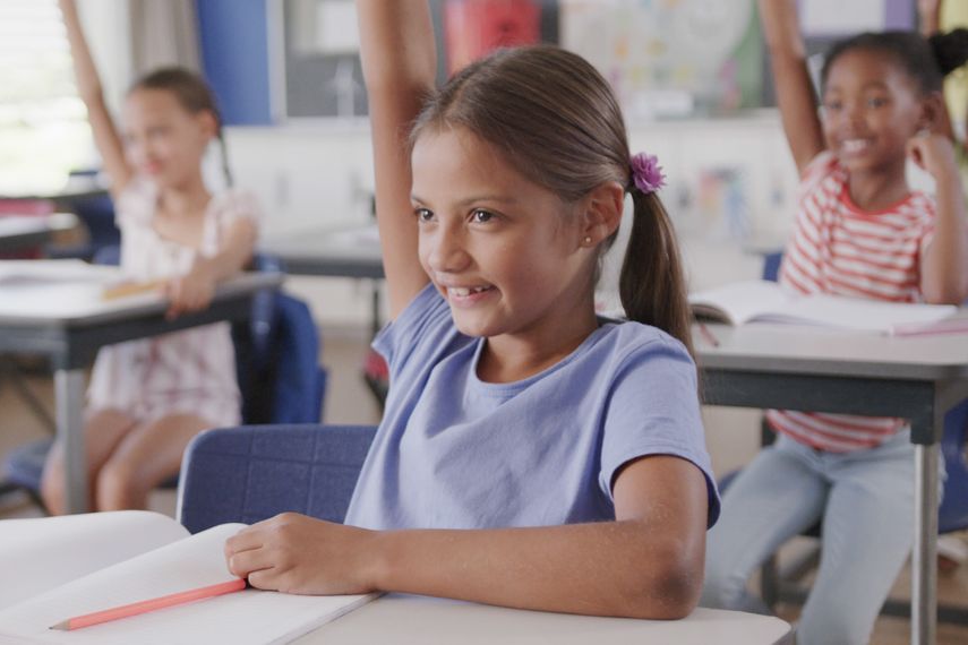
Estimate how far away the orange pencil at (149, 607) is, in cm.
91.3
